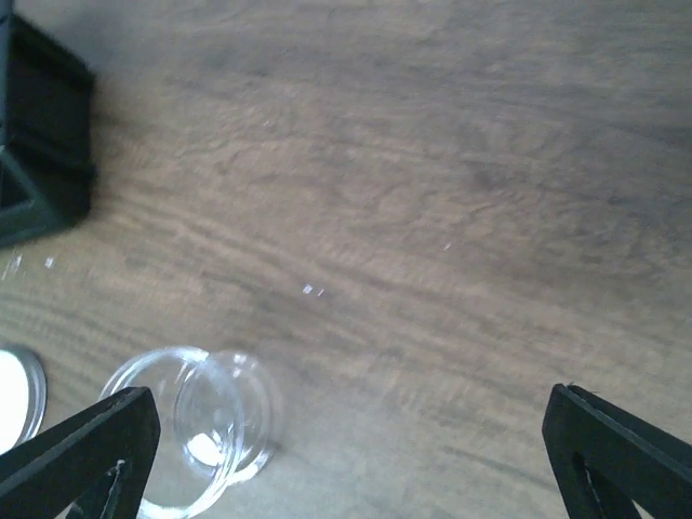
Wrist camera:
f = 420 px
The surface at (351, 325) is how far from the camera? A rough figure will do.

Around 254 millimetres

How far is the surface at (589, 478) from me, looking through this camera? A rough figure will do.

Around 81 millimetres

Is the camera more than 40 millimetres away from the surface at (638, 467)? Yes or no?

Yes

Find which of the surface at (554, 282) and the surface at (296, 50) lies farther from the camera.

The surface at (296, 50)

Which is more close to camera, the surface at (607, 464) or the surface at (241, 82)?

The surface at (607, 464)

